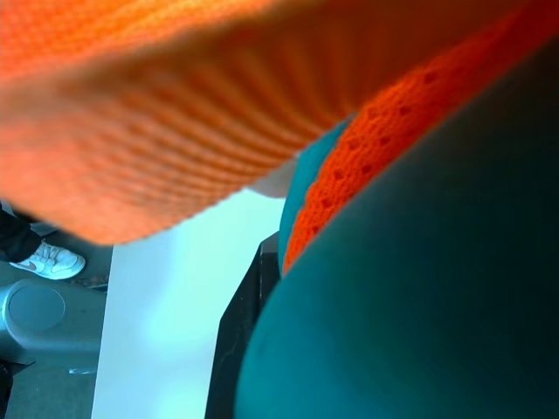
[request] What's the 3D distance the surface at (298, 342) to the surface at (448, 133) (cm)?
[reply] 5 cm
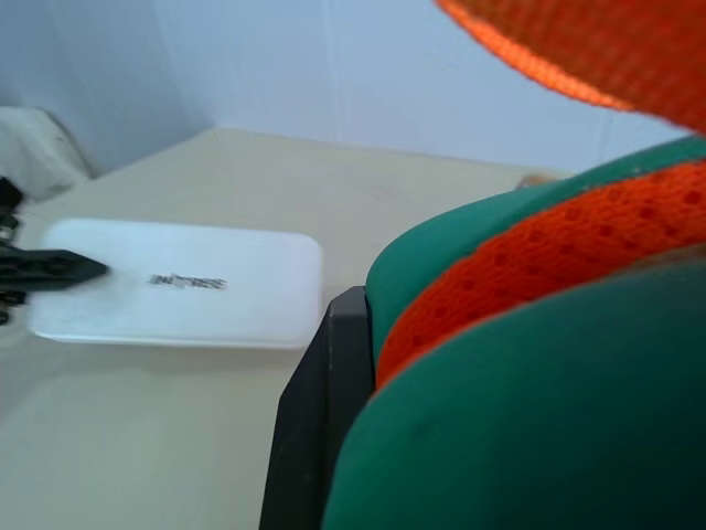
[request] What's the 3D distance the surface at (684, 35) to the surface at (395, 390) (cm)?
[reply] 8 cm
